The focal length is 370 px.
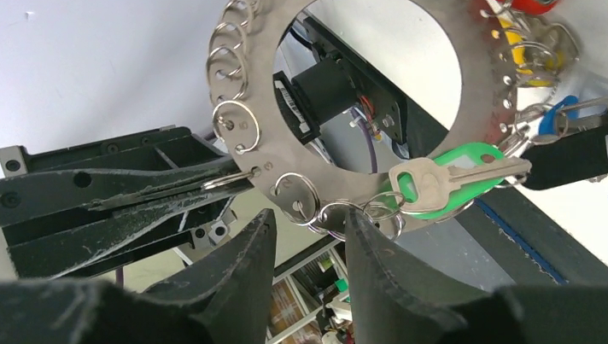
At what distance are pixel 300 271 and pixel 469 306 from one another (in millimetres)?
2902

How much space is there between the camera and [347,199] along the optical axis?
158 millimetres

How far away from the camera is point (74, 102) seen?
1.986ft

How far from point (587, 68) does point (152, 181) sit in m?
0.200

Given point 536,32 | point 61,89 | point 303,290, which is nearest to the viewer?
point 536,32

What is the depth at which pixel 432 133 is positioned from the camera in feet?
1.058

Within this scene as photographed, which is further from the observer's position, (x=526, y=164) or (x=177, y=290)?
(x=526, y=164)

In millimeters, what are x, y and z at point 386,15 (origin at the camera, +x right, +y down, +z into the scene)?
(64, -121, 281)

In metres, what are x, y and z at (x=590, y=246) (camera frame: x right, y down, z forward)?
(0.171, 0.044, 0.214)

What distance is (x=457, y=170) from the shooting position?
0.476 feet

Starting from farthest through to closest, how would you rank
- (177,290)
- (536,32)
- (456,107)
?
(456,107)
(536,32)
(177,290)

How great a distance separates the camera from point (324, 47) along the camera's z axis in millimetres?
438

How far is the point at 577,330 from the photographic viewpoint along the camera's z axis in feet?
0.098

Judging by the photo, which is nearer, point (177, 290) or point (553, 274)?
point (177, 290)

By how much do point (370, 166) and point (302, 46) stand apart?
215mm

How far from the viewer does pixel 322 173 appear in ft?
0.521

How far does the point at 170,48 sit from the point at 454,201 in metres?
0.594

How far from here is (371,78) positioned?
366 mm

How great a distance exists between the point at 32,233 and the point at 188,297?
0.162 m

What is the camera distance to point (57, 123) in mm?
615

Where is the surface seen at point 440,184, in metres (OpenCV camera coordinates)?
(0.054, 0.005, 0.144)

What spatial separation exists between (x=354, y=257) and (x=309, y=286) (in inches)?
112.26

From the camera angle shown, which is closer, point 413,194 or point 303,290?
point 413,194
